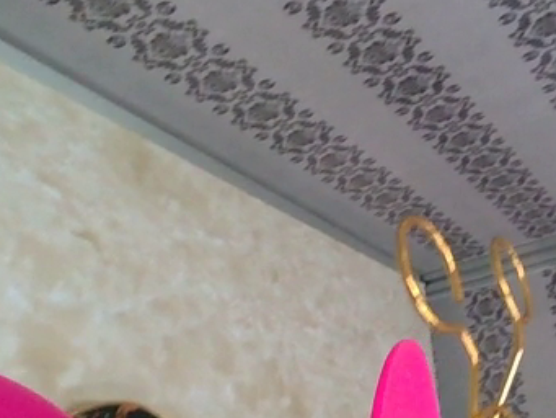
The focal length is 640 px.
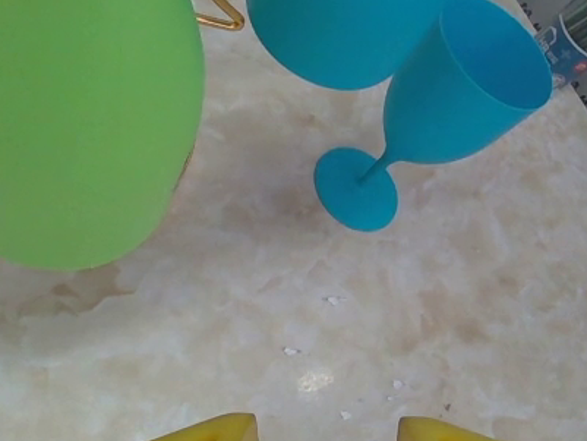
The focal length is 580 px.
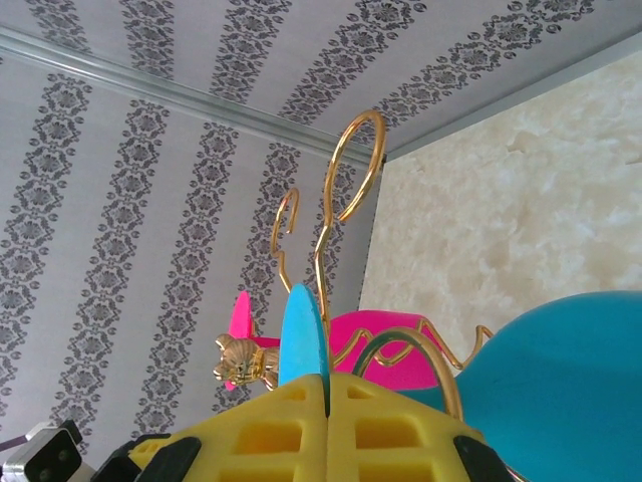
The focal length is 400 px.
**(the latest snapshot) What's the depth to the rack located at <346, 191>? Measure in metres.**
~0.882 metres.

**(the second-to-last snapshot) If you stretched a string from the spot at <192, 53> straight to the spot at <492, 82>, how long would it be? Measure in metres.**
~0.267 metres.

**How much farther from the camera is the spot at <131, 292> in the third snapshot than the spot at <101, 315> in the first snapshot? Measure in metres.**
0.227 metres.

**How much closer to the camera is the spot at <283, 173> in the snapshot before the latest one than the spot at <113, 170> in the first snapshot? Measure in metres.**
0.118 metres.

